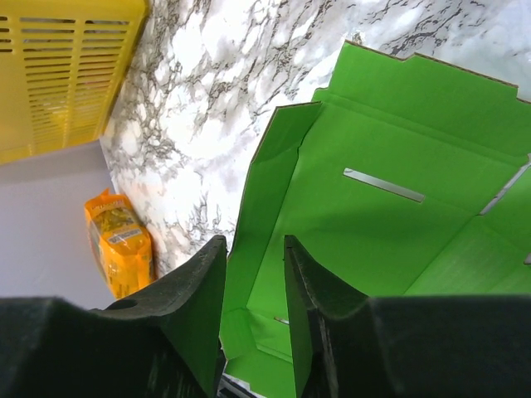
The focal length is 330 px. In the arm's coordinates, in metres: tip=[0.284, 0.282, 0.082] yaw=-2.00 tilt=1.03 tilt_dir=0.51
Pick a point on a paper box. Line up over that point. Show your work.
Paper box: at (423, 128)
Spot straight below the gripper: (314, 223)
Error right in the image: about 0.043 m
Error up in the image: about 0.052 m
Image right, in the arm's axes = (cos(yaw), sin(yaw)) = (cos(-2.00), sin(-2.00)) = (-0.416, -0.909)
Image up, in the arm's axes = (-sin(yaw), cos(yaw)) = (0.909, -0.416)
Move = error right * image right + error up * image up = 0.043 * (-0.416, -0.909) + 0.052 * (0.909, -0.416) = (0.029, -0.061) m
Target = tip + move = (0.284, 0.282) + (0.029, -0.061) = (0.313, 0.221) m
Length of the move = sqrt(0.029^2 + (-0.061)^2) = 0.068 m
Lined up to begin with (within 0.02 m)? 0.068 >= 0.02, so no
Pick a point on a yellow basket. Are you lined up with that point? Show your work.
Yellow basket: at (67, 49)
Spot straight below the gripper: (314, 223)
Error right in the image: about -0.289 m
Error up in the image: about 0.107 m
Image right, in the arm's axes = (cos(yaw), sin(yaw)) = (cos(-2.00), sin(-2.00)) = (-0.416, -0.909)
Image up, in the arm's axes = (-sin(yaw), cos(yaw)) = (0.909, -0.416)
Move = error right * image right + error up * image up = -0.289 * (-0.416, -0.909) + 0.107 * (0.909, -0.416) = (0.217, 0.218) m
Target = tip + move = (0.284, 0.282) + (0.217, 0.218) = (0.501, 0.500) m
Length of the move = sqrt(0.217^2 + 0.218^2) = 0.308 m
Lined up (within 0.02 m)? 0.308 >= 0.02, so no
